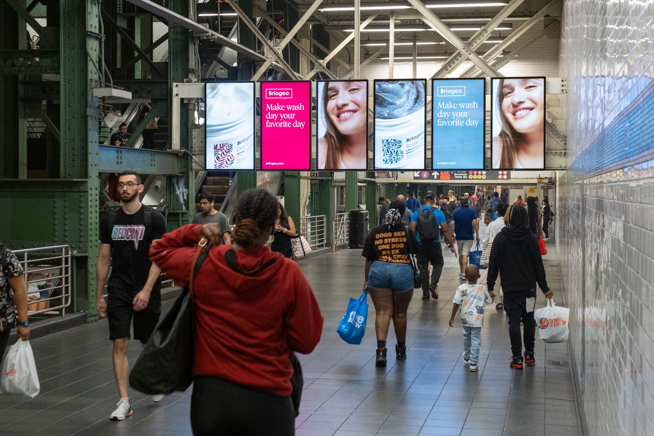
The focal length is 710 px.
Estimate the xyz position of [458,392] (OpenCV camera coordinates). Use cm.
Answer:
(119, 158, 646)

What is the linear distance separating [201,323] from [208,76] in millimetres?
18123

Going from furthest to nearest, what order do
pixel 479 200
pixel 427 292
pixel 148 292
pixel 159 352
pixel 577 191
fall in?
pixel 479 200 → pixel 427 292 → pixel 577 191 → pixel 148 292 → pixel 159 352

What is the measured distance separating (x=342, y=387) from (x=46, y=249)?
5511mm

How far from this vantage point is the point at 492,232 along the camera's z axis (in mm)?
10961

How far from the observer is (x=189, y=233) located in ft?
9.63

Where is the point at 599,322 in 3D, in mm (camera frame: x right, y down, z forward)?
(1386, 528, 3627)

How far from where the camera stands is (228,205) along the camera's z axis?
63.3 feet

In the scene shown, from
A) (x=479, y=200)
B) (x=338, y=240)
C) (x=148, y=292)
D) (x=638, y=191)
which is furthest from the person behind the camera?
(x=479, y=200)

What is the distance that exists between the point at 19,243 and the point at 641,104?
387 inches

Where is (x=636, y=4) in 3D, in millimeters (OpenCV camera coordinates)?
(971, -670, 2242)

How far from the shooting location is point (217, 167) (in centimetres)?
1323

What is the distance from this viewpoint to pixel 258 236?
9.06 ft

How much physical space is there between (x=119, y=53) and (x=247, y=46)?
3.04 metres

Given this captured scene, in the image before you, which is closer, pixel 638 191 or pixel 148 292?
pixel 638 191

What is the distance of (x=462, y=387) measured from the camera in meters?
6.66

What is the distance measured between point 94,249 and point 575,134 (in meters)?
6.75

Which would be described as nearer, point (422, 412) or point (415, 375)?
point (422, 412)

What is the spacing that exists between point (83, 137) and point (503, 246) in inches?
245

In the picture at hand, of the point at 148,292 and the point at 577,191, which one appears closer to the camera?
the point at 148,292

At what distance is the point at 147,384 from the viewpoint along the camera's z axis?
275 centimetres

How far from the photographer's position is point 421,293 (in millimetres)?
13586

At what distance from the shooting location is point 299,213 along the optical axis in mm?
20422
